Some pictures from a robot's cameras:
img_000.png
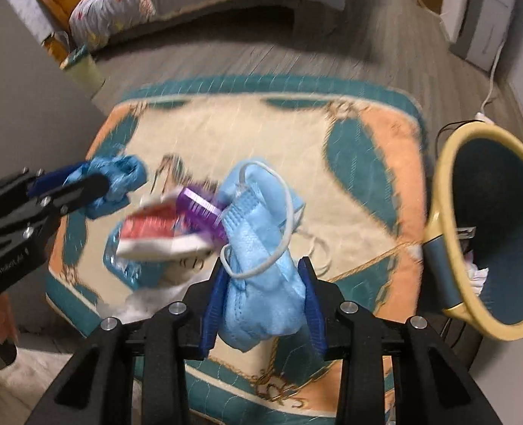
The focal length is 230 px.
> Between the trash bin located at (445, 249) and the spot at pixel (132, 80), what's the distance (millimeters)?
1217 millimeters
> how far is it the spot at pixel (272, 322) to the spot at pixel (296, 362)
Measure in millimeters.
102 millimeters
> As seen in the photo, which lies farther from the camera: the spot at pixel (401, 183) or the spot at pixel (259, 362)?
The spot at pixel (401, 183)
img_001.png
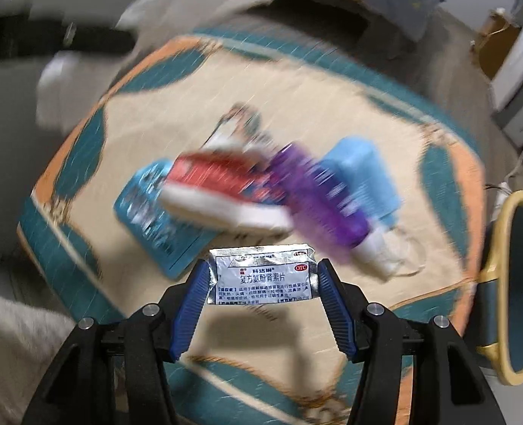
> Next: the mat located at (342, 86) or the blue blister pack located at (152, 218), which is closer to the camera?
The blue blister pack
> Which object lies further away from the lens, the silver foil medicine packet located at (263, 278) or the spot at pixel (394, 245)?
The spot at pixel (394, 245)
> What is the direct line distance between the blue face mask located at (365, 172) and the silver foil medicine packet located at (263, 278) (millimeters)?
117 millimeters
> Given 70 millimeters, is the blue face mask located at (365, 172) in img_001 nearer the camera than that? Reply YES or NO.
NO
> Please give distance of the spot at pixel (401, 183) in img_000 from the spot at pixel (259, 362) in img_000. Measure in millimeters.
213 millimeters
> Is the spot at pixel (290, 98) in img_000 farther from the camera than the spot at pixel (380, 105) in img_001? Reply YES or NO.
YES
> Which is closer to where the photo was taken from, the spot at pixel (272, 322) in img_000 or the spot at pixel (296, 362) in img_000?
The spot at pixel (272, 322) in img_000
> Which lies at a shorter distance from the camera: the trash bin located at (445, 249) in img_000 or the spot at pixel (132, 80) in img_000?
The trash bin located at (445, 249) in img_000
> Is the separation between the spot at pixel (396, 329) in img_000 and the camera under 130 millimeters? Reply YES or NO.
YES
